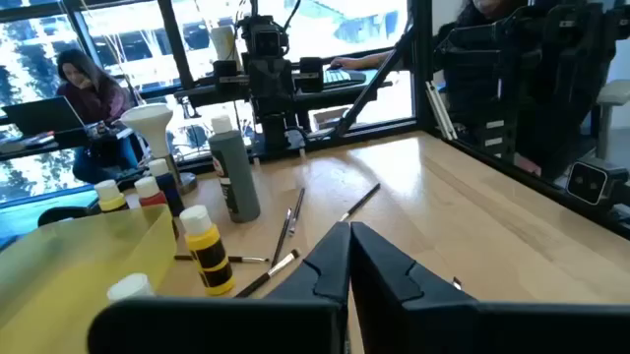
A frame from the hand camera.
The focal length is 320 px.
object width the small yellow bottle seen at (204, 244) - 1.2 in
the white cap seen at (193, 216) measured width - 1.0 in
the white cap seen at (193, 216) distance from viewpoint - 12.5 in
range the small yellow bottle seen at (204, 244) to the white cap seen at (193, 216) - 1.3 in
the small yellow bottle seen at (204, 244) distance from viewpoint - 12.8 in
